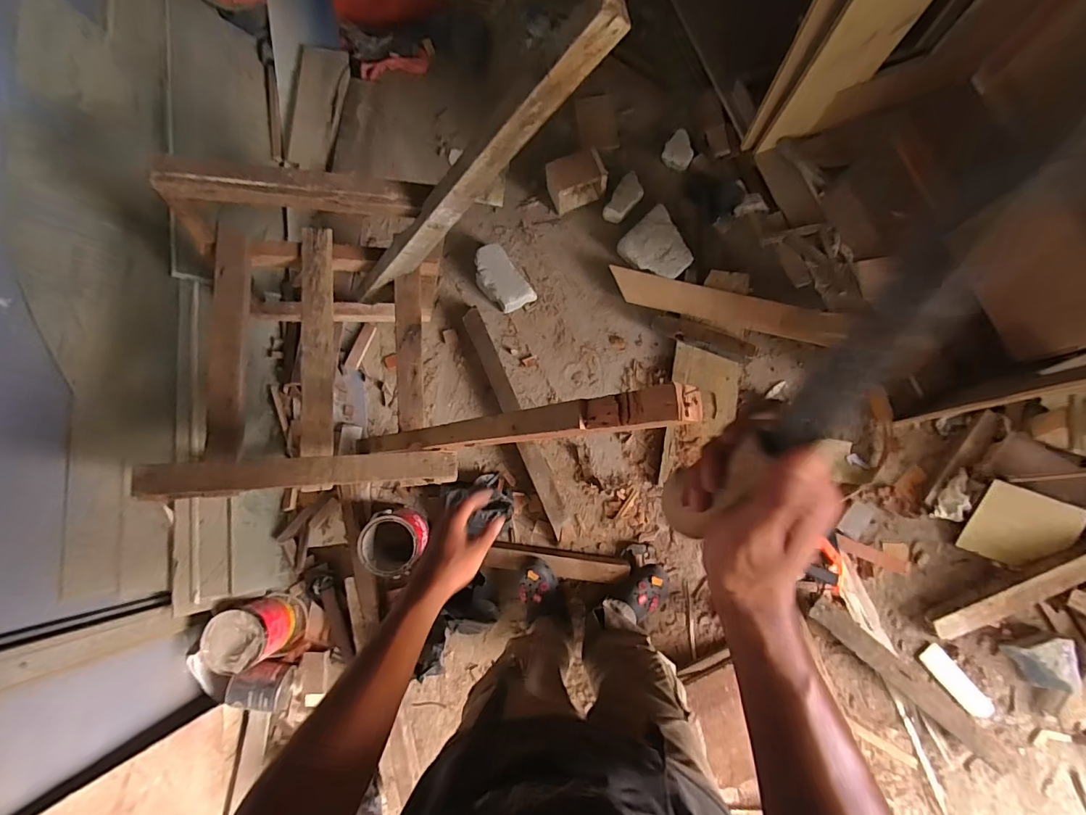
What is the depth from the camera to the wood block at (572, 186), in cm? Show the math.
Opposite edges: (548, 194), (605, 169)
Real size parallel to the image plane ≈ 19.2 cm
Size in pixels = sqrt((605 - 548)^2 + (194 - 169)^2) = 62 px
Focal length ≈ 460 px
Depth = focal length * real size / size in pixels = 460 * 19.2 / 62 = 142.5 cm
